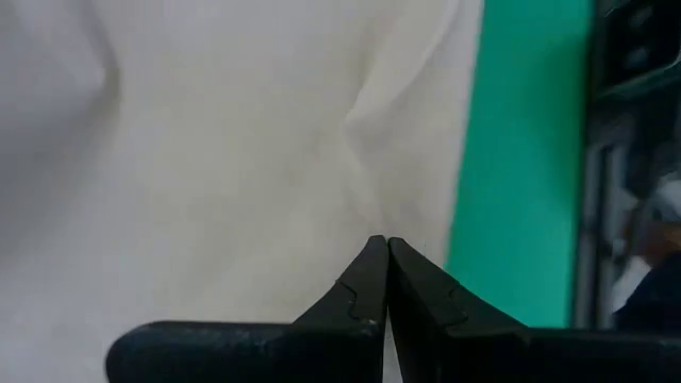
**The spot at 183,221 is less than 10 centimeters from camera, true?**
No.

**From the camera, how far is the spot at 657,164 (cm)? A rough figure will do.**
16 centimeters.

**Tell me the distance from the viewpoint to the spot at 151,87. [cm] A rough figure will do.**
18 centimeters.

